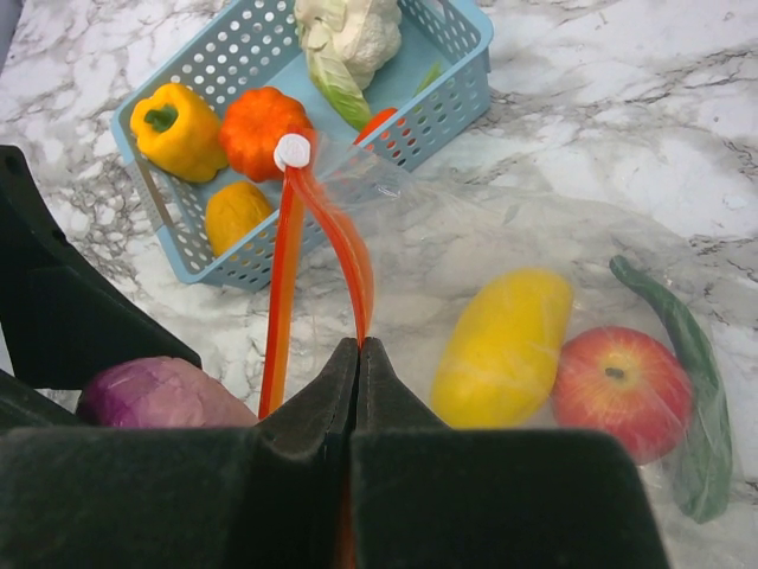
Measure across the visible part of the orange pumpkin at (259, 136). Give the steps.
Actual span ≈ 7.9 cm
Opposite edges: (233, 168), (292, 98)
Span in the image = √((292 − 233)² + (168 − 98)²) = 92 px
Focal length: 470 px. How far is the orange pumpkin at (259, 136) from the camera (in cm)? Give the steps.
Depth = focal length × actual span / span in the image = 470 × 7.9 / 92 = 40.4 cm
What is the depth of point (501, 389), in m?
0.241
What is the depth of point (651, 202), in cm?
33.5
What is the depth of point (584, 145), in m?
0.360
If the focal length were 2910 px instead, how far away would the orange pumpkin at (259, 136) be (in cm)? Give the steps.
Depth = focal length × actual span / span in the image = 2910 × 7.9 / 92 = 249.9 cm
